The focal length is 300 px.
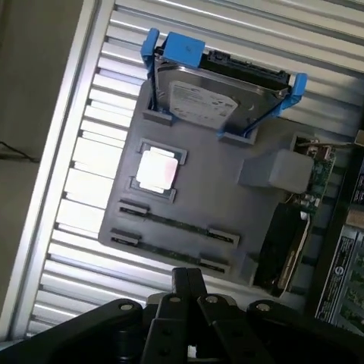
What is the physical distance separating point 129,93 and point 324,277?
322 mm

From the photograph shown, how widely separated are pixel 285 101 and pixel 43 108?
1121 mm

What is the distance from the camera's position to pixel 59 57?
1.137 m

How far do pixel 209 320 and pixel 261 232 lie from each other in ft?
0.936

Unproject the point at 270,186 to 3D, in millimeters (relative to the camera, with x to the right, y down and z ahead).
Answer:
(68, 3, 233)

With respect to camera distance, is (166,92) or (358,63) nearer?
(166,92)

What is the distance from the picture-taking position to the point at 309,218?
29.6cm

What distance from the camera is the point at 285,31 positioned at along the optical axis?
0.373m

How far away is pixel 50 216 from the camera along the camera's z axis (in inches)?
14.10

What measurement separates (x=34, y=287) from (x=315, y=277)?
343 mm

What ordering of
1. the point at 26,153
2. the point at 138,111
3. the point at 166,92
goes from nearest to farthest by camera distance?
the point at 166,92
the point at 138,111
the point at 26,153

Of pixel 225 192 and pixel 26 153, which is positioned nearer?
pixel 225 192

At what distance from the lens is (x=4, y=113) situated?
1.132 meters

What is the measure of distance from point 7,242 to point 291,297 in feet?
3.756

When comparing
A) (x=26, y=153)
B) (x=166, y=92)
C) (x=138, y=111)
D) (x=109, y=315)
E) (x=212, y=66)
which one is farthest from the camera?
(x=26, y=153)

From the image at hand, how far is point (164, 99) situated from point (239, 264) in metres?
0.213

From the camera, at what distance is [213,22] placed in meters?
0.370

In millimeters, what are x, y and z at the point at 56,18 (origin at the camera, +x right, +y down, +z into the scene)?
(-494, -644, 1143)

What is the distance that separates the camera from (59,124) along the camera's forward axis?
1.173 feet

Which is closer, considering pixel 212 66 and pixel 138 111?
pixel 212 66

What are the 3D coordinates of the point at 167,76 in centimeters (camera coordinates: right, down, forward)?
(-1.2, -8.3, 23.4)

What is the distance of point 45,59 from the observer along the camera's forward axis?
3.729 ft

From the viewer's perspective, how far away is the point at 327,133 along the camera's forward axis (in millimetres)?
376
